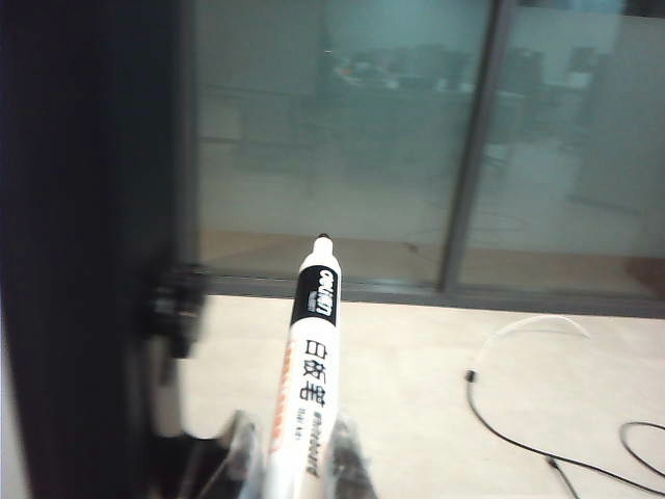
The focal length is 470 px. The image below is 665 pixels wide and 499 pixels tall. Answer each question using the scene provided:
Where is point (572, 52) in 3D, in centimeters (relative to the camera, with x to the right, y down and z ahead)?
(79.9, -66.9, 162.4)

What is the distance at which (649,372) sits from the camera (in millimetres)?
1771

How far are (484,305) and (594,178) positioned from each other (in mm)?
661

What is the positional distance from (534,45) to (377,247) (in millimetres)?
902

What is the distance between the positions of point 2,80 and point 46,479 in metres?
0.096

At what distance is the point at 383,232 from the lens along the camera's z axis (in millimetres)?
1878

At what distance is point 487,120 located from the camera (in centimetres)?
167.7

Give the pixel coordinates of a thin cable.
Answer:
[519, 445]

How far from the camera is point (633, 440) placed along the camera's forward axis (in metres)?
1.415

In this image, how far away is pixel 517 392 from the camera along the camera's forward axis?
1565mm

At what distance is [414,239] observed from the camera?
6.241 feet

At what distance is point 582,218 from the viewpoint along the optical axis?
1892 millimetres

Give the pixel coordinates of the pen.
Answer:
[309, 343]

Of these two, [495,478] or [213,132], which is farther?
[213,132]

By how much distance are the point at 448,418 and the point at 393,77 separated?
1.123 metres

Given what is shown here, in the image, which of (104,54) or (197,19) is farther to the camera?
(197,19)

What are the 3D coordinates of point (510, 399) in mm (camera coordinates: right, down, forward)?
(553, 487, 1525)

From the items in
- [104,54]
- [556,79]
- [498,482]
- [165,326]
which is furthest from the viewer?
[556,79]

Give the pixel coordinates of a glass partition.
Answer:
[416, 135]

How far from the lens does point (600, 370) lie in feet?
5.735
